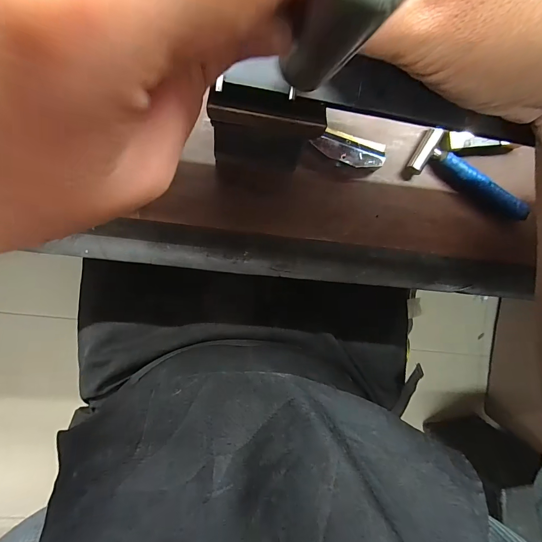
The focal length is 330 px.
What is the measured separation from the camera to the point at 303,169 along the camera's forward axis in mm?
254

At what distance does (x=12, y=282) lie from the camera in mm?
1129

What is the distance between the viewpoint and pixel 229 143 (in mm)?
237

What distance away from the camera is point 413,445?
22.0cm

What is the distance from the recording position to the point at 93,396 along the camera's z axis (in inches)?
15.74

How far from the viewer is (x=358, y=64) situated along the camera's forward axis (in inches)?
6.08

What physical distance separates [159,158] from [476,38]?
117mm

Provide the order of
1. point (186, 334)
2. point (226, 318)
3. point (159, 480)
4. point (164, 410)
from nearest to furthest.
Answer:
point (159, 480) < point (164, 410) < point (186, 334) < point (226, 318)

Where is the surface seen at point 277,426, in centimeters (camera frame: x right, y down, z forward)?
(0.4, 9.9, 21.0)

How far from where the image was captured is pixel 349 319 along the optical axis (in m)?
0.565

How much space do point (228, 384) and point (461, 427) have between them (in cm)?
115.4

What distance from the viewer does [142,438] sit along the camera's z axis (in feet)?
0.798

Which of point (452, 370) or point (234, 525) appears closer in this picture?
point (234, 525)

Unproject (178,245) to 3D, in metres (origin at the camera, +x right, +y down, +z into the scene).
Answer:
(-0.080, -0.022, 0.281)

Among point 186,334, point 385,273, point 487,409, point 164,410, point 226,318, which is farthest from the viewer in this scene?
point 487,409

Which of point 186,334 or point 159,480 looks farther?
point 186,334

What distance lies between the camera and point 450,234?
290mm

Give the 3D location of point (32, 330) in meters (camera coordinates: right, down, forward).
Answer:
(-0.868, 0.216, 1.196)

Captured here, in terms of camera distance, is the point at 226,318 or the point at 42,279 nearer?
the point at 226,318

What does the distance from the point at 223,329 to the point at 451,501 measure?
0.282 m

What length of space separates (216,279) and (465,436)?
1003mm

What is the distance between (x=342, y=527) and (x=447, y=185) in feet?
0.817

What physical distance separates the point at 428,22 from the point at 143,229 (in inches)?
9.02
